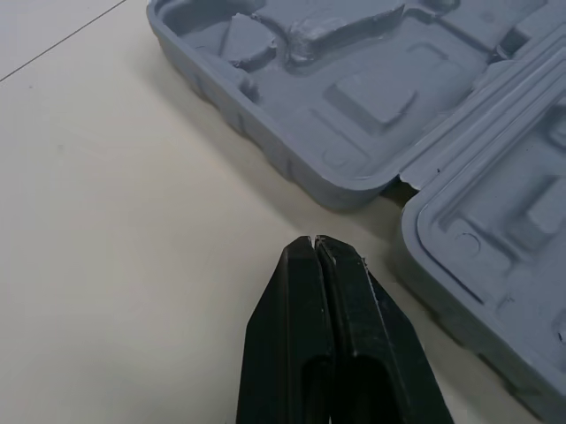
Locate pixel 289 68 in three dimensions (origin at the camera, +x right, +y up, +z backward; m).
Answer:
(0.001, 0.060, -0.143)

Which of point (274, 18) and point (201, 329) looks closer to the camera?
point (201, 329)

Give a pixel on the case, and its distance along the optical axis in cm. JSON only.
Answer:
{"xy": [354, 105], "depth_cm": 13.4}

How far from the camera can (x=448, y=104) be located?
0.138 meters

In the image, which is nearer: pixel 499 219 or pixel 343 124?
pixel 499 219

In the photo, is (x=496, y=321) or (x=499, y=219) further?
(x=499, y=219)

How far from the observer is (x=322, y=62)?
145mm

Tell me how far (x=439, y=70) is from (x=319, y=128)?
0.207 feet

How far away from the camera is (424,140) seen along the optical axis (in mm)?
111

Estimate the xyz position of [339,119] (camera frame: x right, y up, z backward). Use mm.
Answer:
(20, 36, -134)

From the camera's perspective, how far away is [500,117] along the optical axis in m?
0.115

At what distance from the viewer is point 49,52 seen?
0.160m

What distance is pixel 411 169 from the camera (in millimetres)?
105

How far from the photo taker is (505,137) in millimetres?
111

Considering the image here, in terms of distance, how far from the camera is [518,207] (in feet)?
0.370

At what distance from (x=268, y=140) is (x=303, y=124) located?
2.5 centimetres

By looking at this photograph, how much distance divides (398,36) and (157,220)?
0.133 meters

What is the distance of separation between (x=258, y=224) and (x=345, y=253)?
0.042 m
